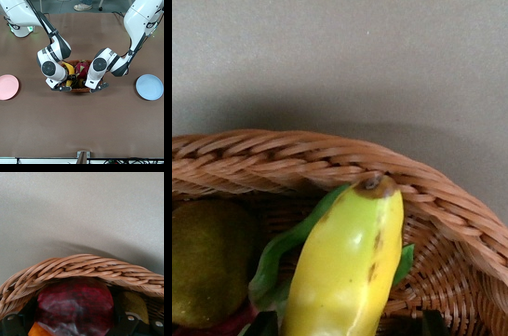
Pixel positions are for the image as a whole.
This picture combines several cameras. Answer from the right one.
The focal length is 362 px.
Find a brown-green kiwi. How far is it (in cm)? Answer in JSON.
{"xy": [195, 262], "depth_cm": 16.9}
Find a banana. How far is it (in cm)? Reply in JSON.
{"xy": [339, 295], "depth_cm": 12.6}
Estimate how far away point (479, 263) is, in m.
0.172
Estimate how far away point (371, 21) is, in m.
0.185
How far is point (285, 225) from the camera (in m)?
0.211
